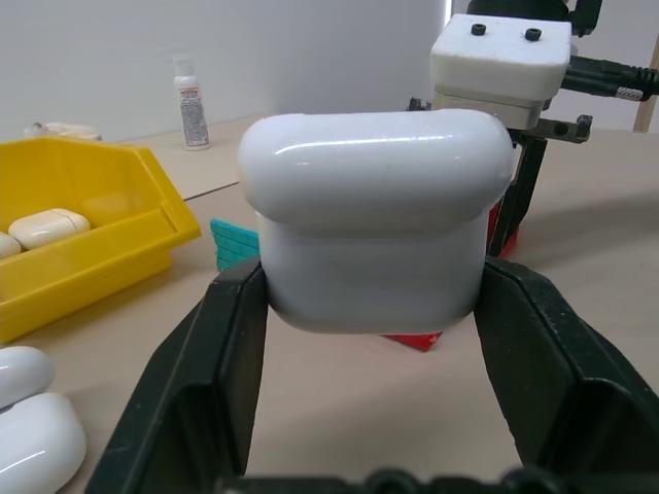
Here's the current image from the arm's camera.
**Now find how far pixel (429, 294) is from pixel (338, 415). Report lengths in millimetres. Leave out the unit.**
73

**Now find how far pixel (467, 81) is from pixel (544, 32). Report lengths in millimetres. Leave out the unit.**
37

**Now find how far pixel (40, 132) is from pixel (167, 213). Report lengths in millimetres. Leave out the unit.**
287

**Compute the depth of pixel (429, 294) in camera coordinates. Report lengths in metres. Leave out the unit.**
0.084

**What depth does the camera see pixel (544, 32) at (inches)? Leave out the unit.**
5.8

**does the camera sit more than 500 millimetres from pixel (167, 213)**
no

